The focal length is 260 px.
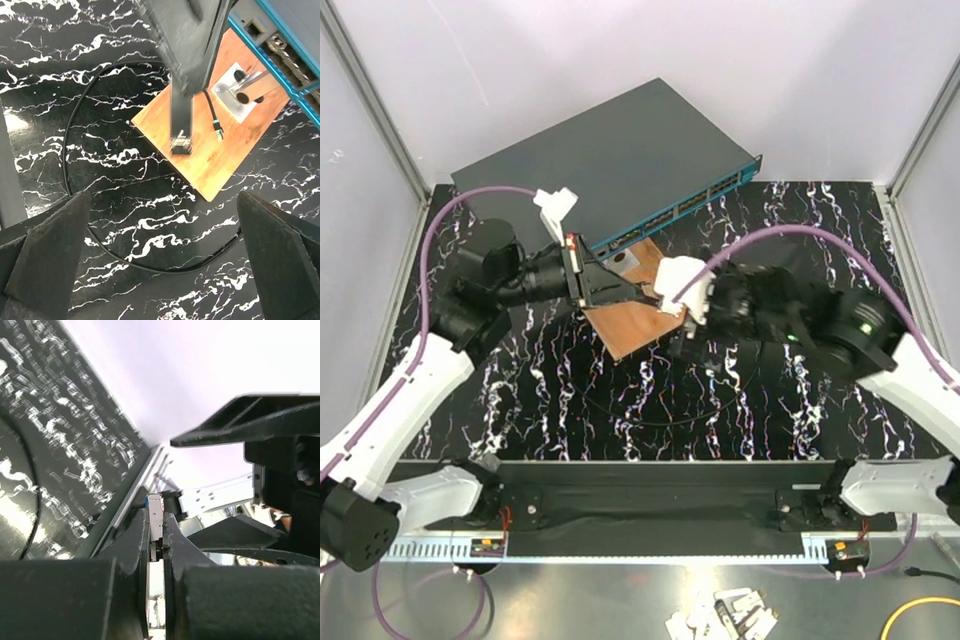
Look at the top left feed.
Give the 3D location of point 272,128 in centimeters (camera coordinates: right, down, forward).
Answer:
(26.4, -7.3, 60.6)

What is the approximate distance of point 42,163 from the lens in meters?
0.43

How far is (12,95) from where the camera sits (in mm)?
427

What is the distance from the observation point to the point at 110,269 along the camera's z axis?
1.469 feet

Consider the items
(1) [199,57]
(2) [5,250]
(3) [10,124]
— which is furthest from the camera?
(3) [10,124]

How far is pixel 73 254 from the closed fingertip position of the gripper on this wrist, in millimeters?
56

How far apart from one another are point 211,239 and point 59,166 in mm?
320

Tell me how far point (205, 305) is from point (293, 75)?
1.462 ft

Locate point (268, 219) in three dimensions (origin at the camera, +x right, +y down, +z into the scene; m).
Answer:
(0.043, 0.024, 0.102)

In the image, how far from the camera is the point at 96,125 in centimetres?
46.8

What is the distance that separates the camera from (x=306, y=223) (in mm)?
95

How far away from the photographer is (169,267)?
48.4cm

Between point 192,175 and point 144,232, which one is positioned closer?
point 144,232

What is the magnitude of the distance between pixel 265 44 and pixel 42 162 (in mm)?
365

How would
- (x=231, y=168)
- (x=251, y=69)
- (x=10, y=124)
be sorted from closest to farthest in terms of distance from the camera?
1. (x=10, y=124)
2. (x=231, y=168)
3. (x=251, y=69)

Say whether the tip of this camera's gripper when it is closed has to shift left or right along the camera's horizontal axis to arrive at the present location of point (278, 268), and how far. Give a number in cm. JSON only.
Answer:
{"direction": "right", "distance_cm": 4.1}

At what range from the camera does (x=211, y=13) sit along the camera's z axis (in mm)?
122

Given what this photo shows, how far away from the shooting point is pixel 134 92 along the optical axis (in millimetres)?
500

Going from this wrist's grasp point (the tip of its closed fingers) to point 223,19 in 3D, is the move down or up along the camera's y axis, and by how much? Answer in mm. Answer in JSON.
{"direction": "up", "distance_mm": 88}

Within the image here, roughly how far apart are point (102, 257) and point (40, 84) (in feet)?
1.02

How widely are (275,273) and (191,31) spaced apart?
111 millimetres

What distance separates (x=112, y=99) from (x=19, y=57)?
16.5 cm

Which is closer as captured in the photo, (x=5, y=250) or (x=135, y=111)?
(x=5, y=250)

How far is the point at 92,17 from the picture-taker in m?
0.49

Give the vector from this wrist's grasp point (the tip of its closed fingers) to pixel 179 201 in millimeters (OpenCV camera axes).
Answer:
(36, 60, 357)

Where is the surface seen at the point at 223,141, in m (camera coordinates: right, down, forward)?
(0.133, -0.038, 0.542)

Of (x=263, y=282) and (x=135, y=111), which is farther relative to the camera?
(x=135, y=111)
